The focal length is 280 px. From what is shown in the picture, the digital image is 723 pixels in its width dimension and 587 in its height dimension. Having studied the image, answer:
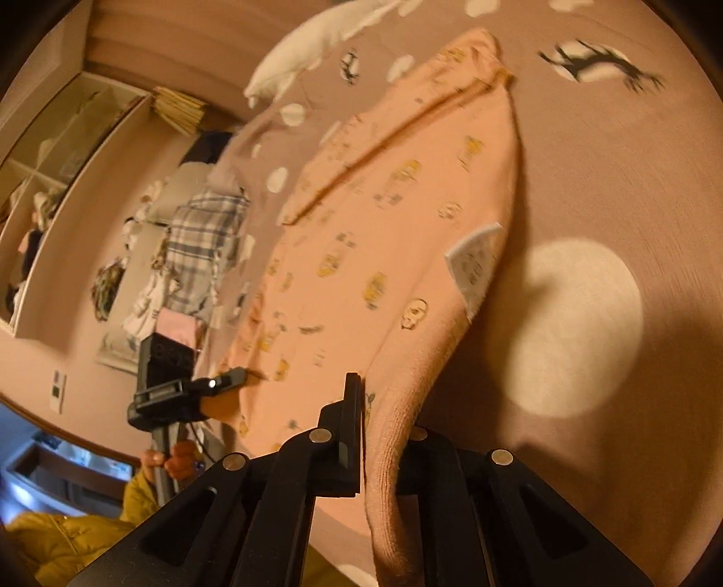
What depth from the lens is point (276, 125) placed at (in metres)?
0.57

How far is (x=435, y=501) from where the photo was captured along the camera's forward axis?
2.09 inches

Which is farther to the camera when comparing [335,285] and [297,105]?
[297,105]

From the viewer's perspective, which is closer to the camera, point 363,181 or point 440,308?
point 440,308

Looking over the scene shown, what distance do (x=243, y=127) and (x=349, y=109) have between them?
4.158 ft

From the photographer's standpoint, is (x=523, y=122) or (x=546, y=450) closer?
(x=546, y=450)

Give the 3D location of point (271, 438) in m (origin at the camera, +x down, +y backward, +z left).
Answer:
(0.104, -0.203, 0.073)

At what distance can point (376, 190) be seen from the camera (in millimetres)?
220

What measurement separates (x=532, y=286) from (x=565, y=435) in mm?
58

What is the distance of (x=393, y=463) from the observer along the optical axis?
0.07 m

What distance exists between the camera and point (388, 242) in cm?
18.0

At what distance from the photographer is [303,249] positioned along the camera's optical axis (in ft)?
0.99

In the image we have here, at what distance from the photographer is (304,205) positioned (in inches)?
13.46

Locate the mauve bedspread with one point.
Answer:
[633, 158]

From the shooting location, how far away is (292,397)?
203 mm

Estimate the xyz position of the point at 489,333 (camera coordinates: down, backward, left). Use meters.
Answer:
(0.009, -0.105, -0.053)

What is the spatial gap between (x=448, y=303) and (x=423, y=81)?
10.76 inches

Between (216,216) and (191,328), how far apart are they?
18.64 inches
